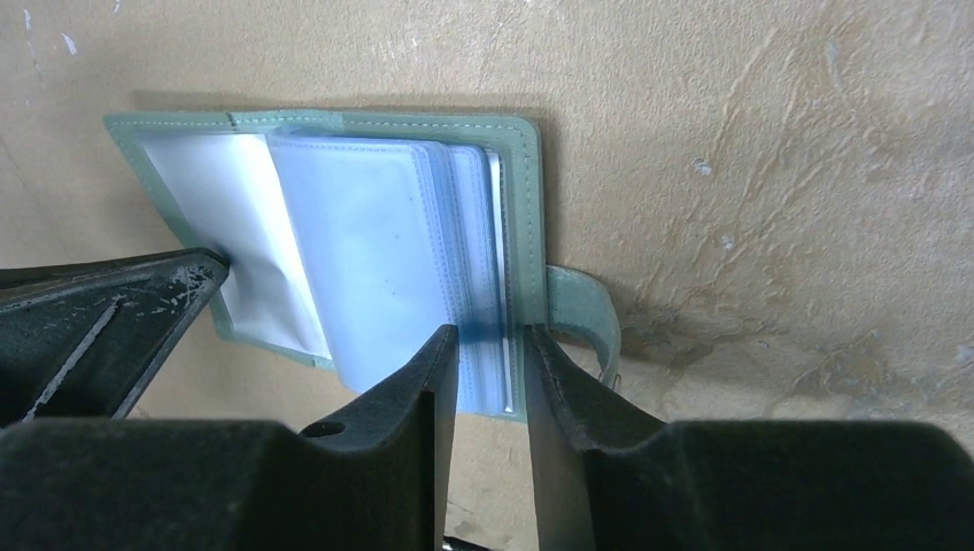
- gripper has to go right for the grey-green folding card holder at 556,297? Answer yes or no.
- Yes.
